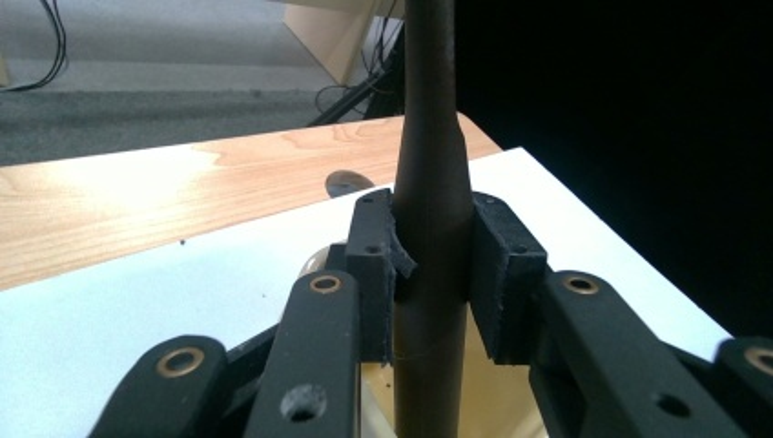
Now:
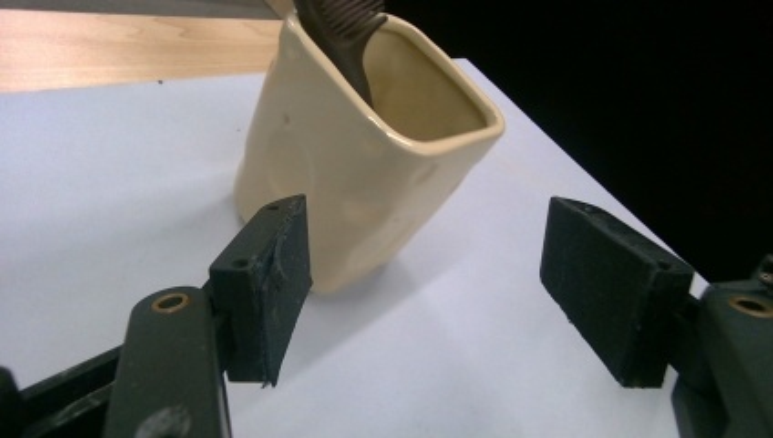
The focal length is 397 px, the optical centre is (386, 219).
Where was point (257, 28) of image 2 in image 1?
[298, 140]
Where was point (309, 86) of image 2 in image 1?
hidden
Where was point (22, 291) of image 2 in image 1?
out of view
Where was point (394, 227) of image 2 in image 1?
out of view
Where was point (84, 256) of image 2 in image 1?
out of view
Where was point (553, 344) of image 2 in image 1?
out of view
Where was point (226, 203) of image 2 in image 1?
hidden
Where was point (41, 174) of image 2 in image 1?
[26, 403]
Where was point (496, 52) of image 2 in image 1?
[550, 110]
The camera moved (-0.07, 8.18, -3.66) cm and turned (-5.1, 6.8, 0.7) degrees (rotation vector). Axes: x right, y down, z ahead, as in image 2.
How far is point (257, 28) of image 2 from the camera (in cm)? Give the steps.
Same point in image 1: (298, 140)
Lens distortion: small
Without the rotation = (298, 140) rotated by (5.1, -6.8, -0.7) degrees = (243, 100)
Shift in y = 100 - 28 = 72 px
Pixels from centre = 100 - 219 = -119 px
Depth = (focal length * move down - pixels from centre * move ahead) / shift = (397 * 8.18 - (-119) * (-3.66)) / 72 = (3247.46 - 435.54) / 72 = 2811.92 / 72 = 39.1 cm
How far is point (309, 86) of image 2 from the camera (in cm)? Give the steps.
Same point in image 1: hidden, so can't triangulate
Depth by eye: about 14.2 cm
